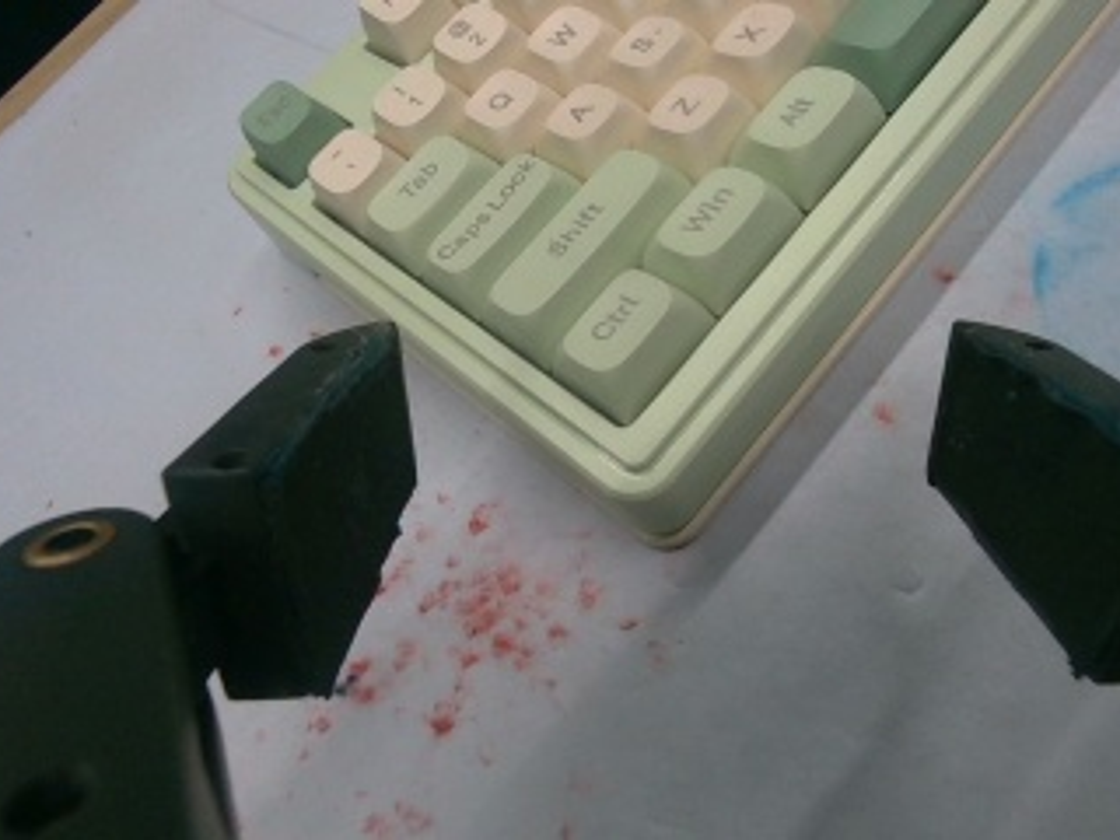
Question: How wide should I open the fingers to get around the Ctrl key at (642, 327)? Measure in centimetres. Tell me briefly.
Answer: Probably around 2.2 centimetres.

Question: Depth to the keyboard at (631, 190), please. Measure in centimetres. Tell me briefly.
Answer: Roughly 12.8 centimetres from the viewpoint.

